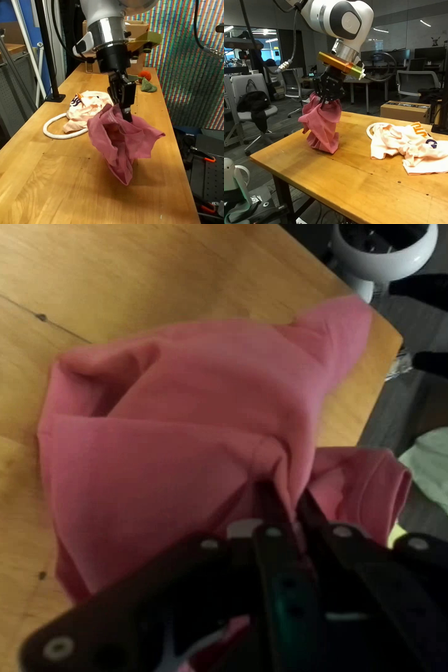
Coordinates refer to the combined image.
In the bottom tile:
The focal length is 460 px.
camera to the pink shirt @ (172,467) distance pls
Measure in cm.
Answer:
16.4
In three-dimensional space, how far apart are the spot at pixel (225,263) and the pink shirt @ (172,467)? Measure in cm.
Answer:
21.3
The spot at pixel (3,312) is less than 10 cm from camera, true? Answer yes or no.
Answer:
No.
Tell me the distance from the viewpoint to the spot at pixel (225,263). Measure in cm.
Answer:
32.5
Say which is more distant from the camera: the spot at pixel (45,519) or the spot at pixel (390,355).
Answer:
spot at pixel (390,355)
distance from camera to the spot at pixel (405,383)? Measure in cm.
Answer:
163.1
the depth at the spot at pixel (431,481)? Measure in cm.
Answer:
166.6
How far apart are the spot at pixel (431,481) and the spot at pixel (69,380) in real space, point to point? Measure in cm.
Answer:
164.3
